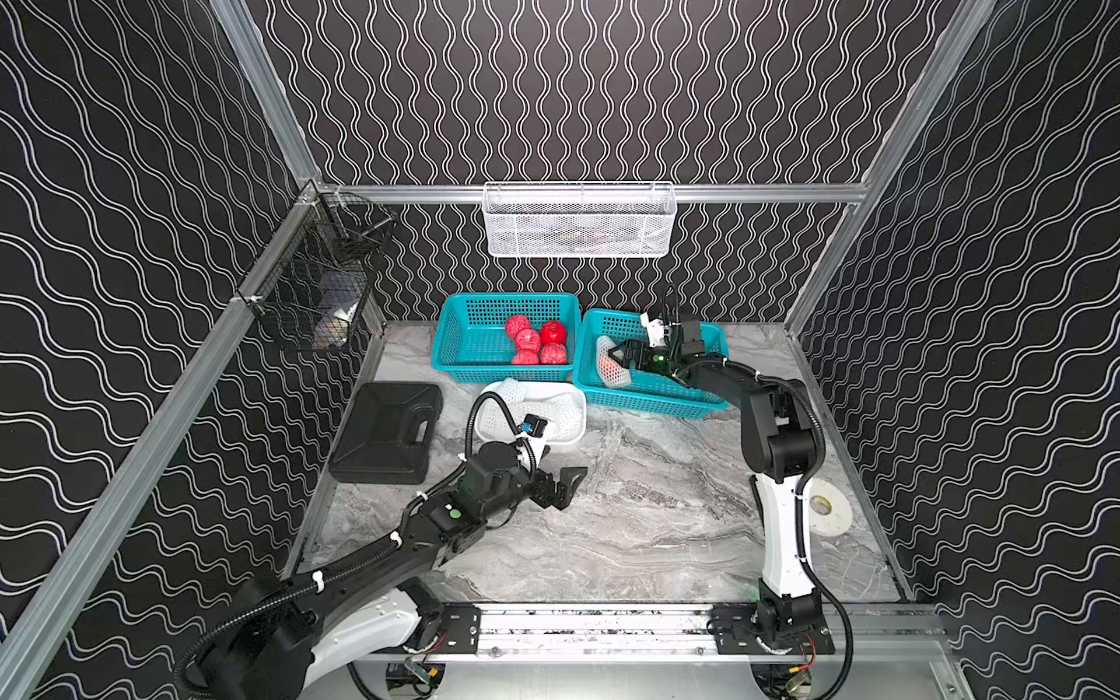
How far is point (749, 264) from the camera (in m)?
1.12
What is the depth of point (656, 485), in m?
0.94
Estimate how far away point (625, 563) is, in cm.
83.4
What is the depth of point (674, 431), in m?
1.02
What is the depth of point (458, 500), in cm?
64.6
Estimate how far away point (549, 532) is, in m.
0.87
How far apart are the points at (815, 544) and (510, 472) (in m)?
0.65
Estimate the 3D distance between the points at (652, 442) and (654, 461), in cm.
4.8
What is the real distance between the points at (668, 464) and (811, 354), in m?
0.56
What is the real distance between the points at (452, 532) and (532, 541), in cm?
32.1
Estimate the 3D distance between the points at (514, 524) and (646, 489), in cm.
28.4
